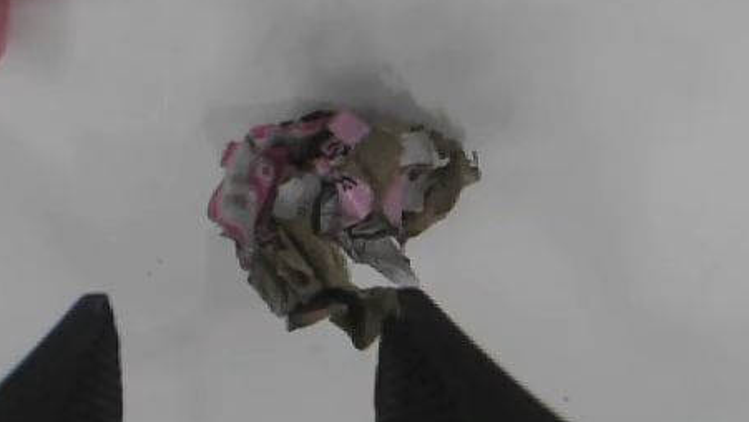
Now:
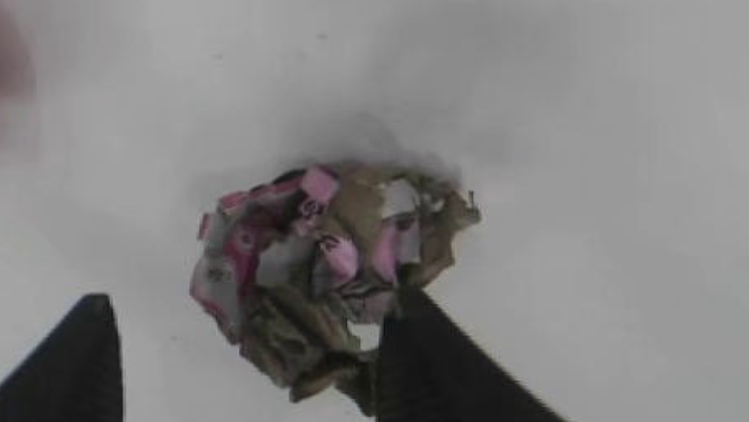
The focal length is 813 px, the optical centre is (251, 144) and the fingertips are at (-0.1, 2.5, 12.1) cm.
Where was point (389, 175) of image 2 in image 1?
[407, 126]
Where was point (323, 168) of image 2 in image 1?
[354, 112]
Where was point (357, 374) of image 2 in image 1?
[351, 310]
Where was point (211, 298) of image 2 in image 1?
[235, 222]
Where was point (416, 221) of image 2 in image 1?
[423, 173]
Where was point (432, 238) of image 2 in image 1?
[436, 190]
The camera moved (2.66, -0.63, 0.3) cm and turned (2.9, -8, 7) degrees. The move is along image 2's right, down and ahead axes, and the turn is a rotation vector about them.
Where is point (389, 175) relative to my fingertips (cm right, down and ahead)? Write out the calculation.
Same point in image 1: (407, 126)
Lens distortion: small
Corrected for the turn = (407, 126) rotated by (-2.9, 8, -7) degrees = (527, 141)
Shift in x = 527 - 389 = 138 px
Pixels from centre = 527 - 251 = 276 px
Depth = (focal length · move right - pixels from centre · move ahead) / shift = (813 · 2.66 - 276 · 0.3) / 138 = (2162.58 - 82.8) / 138 = 2079.78 / 138 = 15.1 cm
Right of the camera = (x - centre x) · depth / focal length = (389 - 251) · 15.1 / 813 = 2.6 cm
Down from the camera = (y - centre y) · depth / focal length = (175 - 144) · 15.1 / 813 = 0.6 cm
From the fingertips = (right, down, depth) - fingertips = (2.6, 0.6, 15.1) - (-0.1, 2.5, 12.1) = (2.7, -1.9, 3.0) cm
Would closing now pinch that exact spot? no
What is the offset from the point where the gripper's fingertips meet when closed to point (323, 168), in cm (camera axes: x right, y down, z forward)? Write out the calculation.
Same point in image 1: (354, 112)
Lens distortion: small
Corrected for the turn = (354, 112) rotated by (-2.9, 8, -7) degrees = (469, 133)
Shift in x = 469 - 323 = 146 px
Pixels from centre = 469 - 251 = 218 px
Depth = (focal length · move right - pixels from centre · move ahead) / shift = (813 · 2.66 - 218 · 0.3) / 146 = (2162.58 - 65.4) / 146 = 2097.18 / 146 = 14.4 cm
Right of the camera = (x - centre x) · depth / focal length = (323 - 251) · 14.4 / 813 = 1.3 cm
Down from the camera = (y - centre y) · depth / focal length = (168 - 144) · 14.4 / 813 = 0.4 cm
From the fingertips = (right, down, depth) - fingertips = (1.3, 0.4, 14.4) - (-0.1, 2.5, 12.1) = (1.4, -2.1, 2.3) cm
Would closing now pinch that exact spot? no
